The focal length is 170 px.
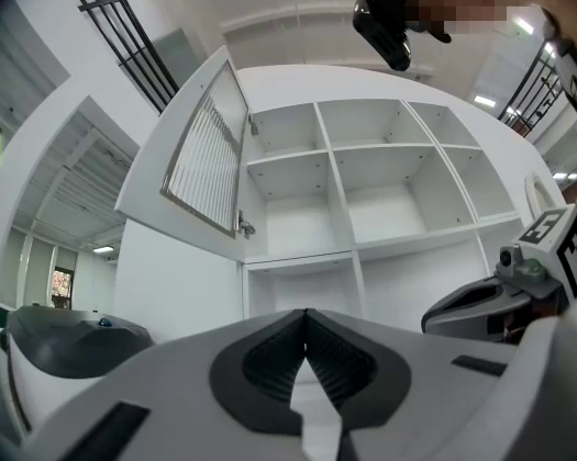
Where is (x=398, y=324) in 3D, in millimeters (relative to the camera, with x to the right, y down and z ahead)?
(396, 347, 484)

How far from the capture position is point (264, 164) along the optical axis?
51.3 cm

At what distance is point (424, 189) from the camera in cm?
53.3

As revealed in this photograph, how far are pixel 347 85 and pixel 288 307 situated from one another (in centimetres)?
157.6

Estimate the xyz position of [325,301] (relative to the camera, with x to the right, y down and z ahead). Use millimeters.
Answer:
(133, 258, 562)

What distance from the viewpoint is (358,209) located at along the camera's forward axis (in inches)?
25.45

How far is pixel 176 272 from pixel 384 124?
1.191 metres

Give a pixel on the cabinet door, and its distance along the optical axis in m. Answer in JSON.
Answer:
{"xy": [204, 154], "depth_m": 0.297}

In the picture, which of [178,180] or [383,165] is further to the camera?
[383,165]

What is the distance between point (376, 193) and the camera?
0.655 m

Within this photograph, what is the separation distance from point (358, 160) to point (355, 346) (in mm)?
580

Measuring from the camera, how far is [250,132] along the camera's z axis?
580 mm

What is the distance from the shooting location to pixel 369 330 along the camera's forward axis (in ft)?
0.234

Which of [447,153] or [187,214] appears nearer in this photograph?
[187,214]

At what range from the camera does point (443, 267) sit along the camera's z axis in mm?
509

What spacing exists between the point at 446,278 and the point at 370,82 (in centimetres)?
151.3

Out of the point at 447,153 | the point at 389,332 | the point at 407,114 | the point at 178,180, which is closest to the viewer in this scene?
the point at 389,332

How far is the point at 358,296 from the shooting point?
1.091ft
